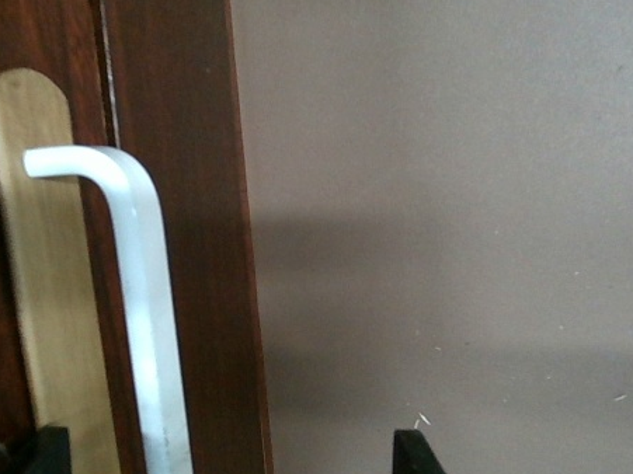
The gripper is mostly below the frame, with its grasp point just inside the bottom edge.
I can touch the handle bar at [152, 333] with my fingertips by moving 0.7 inches left, 1.7 inches up and 0.9 inches back.
